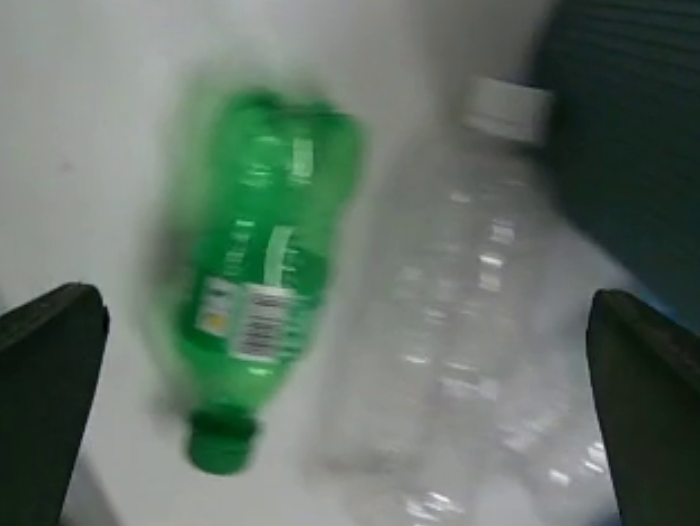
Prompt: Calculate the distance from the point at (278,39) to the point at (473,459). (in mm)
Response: The distance is about 242 mm.

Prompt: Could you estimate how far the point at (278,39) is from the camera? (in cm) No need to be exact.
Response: The camera is 36 cm from the point at (278,39).

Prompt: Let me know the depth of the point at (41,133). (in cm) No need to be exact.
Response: Roughly 35 cm from the viewpoint.

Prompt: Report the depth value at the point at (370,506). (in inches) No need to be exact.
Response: The camera is 18 in from the point at (370,506).

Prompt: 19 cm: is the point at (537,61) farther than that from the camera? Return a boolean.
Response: true

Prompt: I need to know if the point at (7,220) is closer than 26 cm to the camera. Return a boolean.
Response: false

